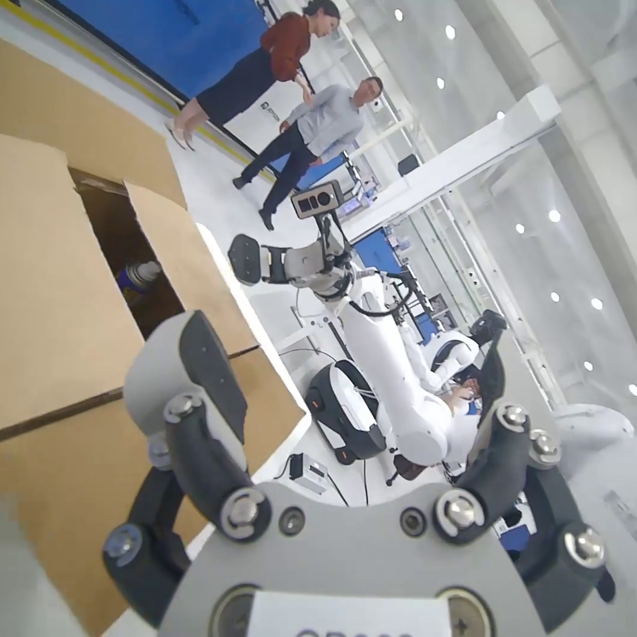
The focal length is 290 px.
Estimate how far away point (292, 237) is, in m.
3.805
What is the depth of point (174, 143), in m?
2.150
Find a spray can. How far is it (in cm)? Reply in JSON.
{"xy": [136, 279], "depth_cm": 34.8}
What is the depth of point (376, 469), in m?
2.553
